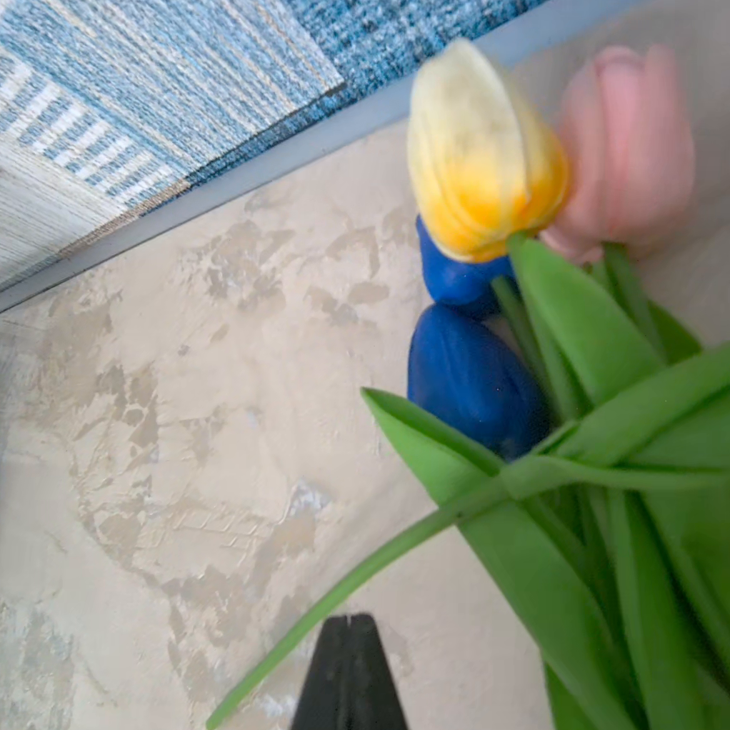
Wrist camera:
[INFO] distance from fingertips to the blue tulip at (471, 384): 63 mm
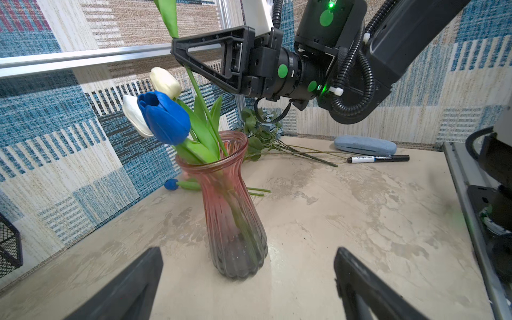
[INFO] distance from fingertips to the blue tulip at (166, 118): 109 mm
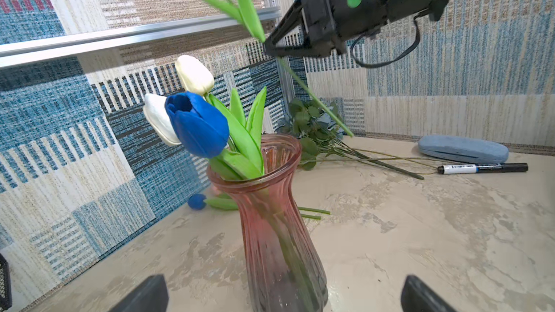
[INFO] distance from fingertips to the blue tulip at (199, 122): 98 mm
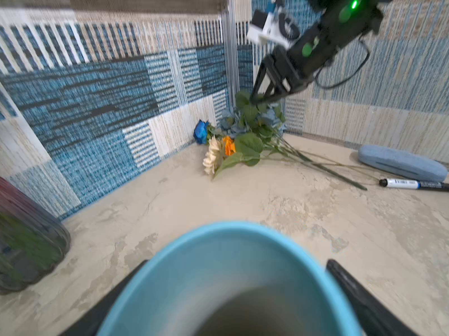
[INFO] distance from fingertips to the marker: 433 mm
